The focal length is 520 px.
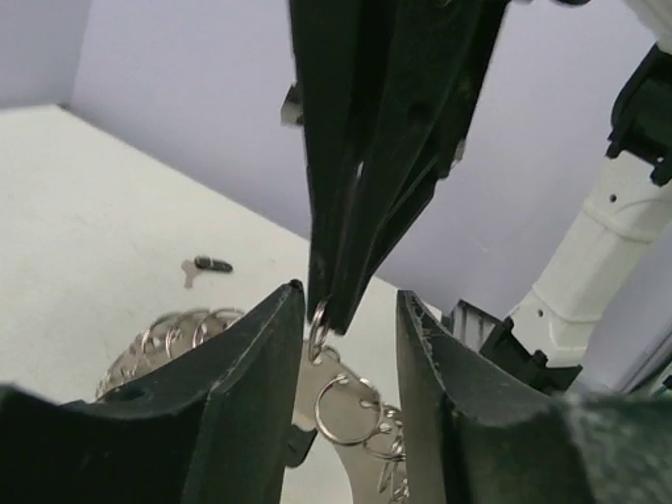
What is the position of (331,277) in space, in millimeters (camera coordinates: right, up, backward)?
(-1, -9, -179)

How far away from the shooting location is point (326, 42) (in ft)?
0.502

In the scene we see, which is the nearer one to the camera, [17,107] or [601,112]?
[601,112]

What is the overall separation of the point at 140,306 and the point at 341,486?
0.863 feet

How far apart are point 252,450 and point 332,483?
380mm

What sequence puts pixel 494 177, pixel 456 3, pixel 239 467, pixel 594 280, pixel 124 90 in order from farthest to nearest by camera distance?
pixel 124 90 > pixel 494 177 > pixel 594 280 > pixel 456 3 > pixel 239 467

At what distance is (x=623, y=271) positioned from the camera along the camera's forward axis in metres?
0.428

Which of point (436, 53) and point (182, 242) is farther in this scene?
point (182, 242)

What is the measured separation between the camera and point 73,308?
495 mm

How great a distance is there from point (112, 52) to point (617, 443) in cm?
95.6

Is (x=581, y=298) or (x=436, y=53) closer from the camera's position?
(x=436, y=53)

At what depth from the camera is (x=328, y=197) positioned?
0.171m

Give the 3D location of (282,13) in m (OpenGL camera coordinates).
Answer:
(-0.077, 0.347, -0.748)

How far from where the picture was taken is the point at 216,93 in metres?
0.818

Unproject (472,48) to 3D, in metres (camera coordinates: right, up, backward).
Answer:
(0.048, 0.072, -0.178)

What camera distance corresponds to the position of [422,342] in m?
0.100

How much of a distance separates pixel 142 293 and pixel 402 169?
1.475 ft

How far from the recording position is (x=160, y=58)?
0.824m

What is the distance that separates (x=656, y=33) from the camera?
335 mm

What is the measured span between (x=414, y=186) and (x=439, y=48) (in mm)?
59

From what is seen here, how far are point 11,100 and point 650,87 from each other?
83.0 cm

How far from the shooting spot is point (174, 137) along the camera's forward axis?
34.01 inches

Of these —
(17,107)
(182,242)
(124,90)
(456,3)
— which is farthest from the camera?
(124,90)
